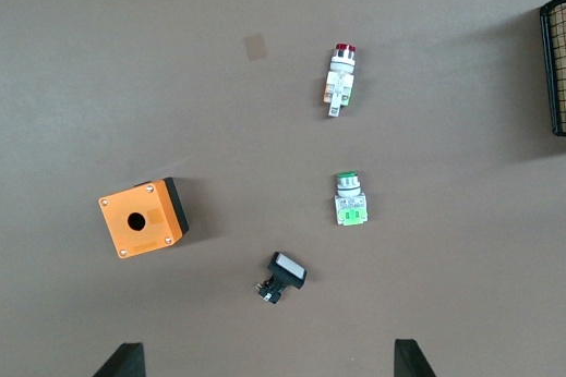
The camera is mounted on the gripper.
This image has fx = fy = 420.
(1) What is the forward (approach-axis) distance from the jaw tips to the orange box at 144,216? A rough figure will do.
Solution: 13 inches
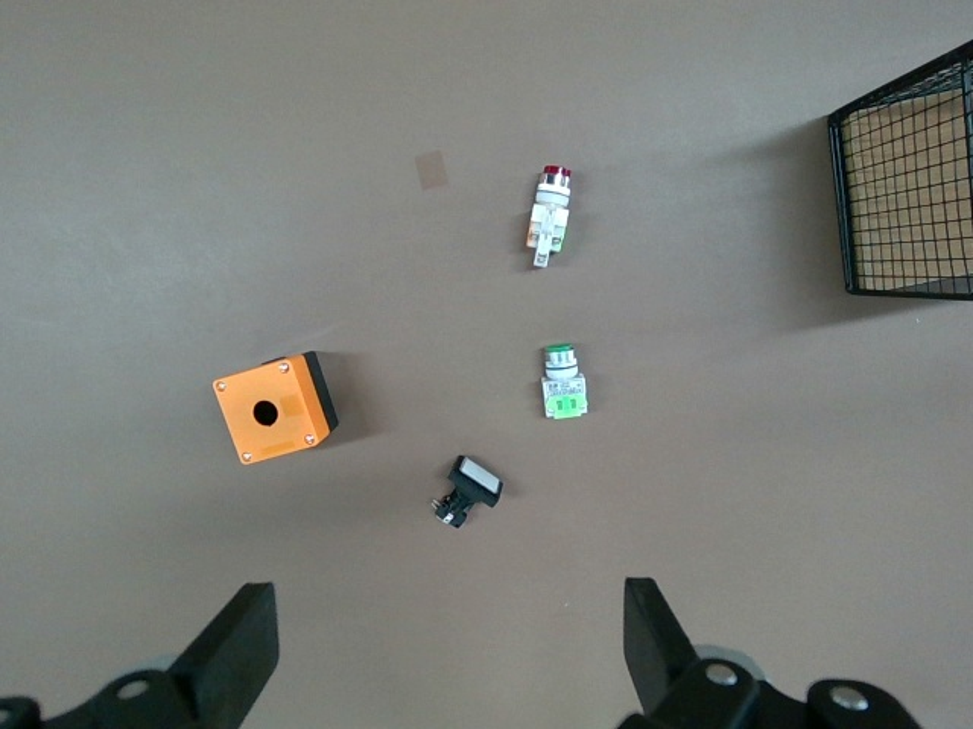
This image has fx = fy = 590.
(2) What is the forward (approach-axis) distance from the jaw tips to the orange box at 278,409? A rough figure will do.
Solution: 13 inches
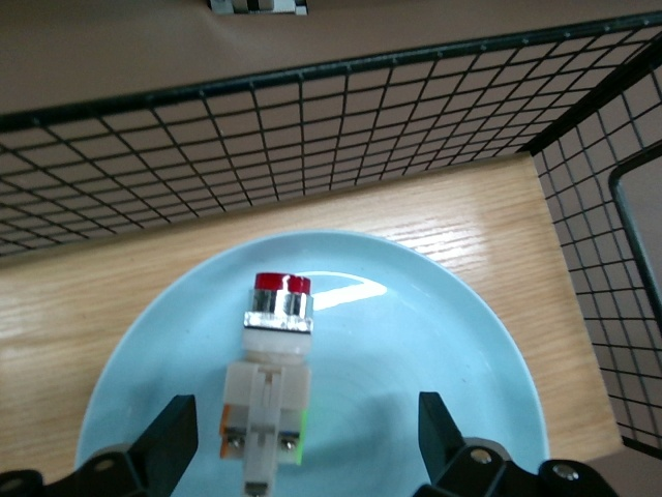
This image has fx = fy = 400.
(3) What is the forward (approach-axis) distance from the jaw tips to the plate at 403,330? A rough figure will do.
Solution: 1 inch
